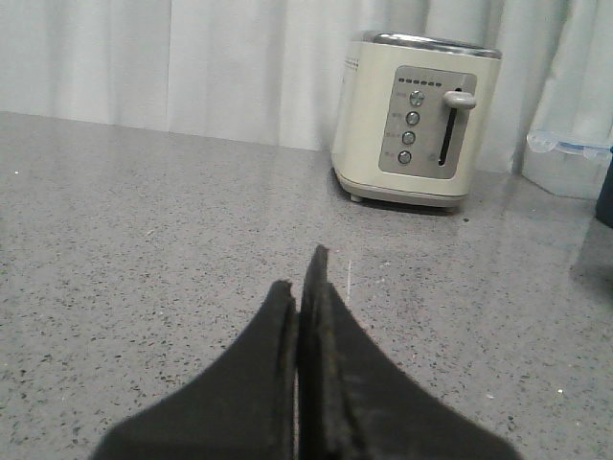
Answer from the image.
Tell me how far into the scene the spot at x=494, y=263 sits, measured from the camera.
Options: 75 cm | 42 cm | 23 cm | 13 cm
42 cm
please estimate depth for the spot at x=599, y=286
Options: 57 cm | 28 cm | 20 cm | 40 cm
40 cm
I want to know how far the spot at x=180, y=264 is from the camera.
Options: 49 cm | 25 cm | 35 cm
35 cm
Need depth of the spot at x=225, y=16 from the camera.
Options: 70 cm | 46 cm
70 cm
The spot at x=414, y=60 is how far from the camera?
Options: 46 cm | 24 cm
46 cm
